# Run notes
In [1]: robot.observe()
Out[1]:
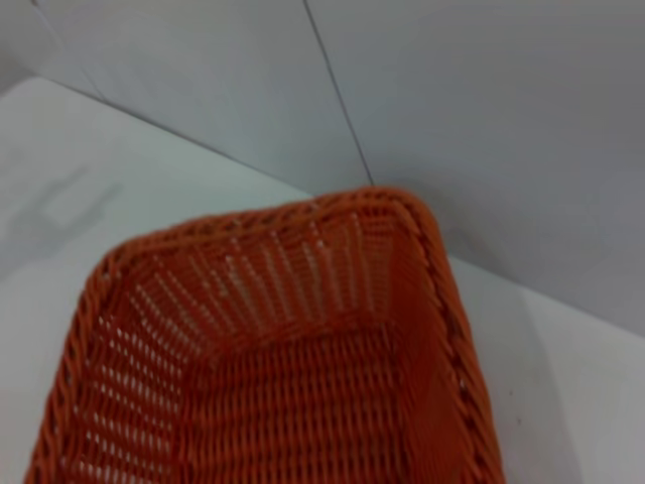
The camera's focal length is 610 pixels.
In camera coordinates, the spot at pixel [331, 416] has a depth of 16.1 in.
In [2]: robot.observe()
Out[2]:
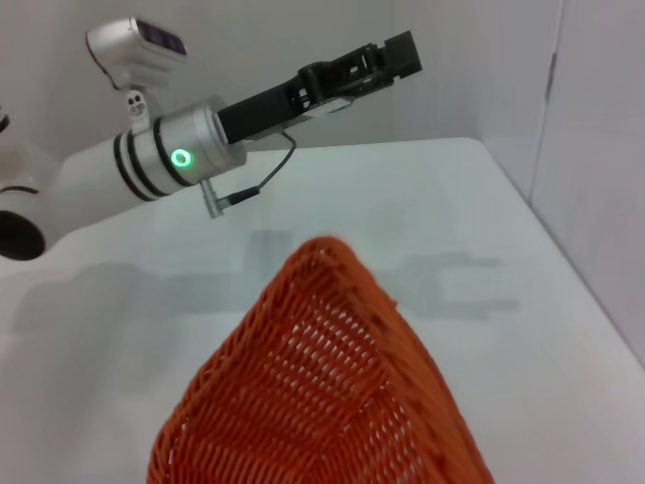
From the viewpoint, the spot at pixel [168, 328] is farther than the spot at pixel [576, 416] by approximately 4.3 in.
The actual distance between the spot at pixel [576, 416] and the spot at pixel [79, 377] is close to 15.8 in.
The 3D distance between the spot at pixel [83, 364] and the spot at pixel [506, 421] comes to 14.0 in.
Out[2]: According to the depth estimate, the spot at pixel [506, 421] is 18.1 in from the camera.
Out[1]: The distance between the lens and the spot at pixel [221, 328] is 17.9 in.
